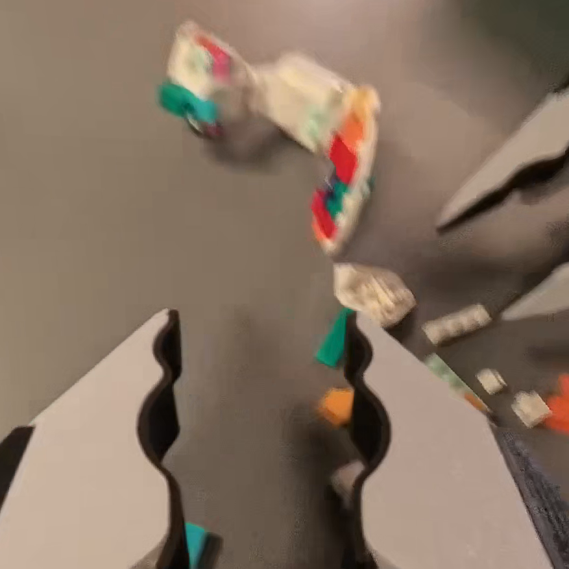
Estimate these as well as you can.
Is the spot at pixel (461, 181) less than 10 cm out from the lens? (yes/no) No
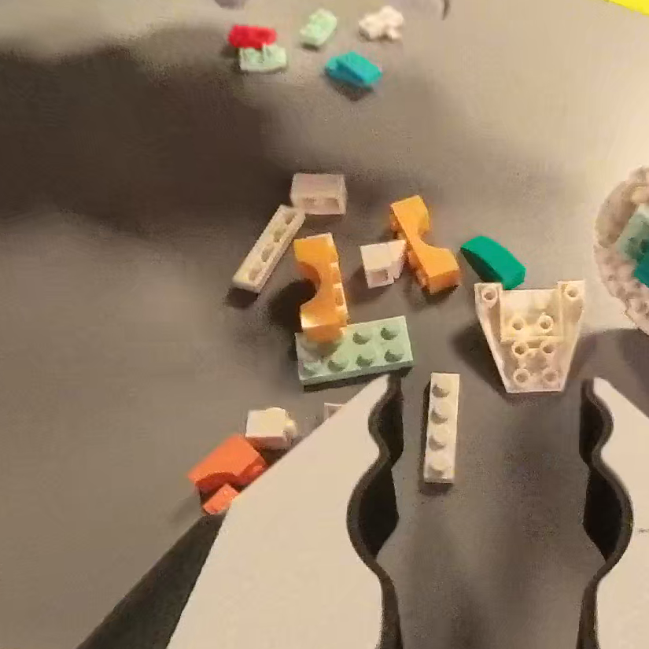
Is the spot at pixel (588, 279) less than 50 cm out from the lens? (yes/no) Yes
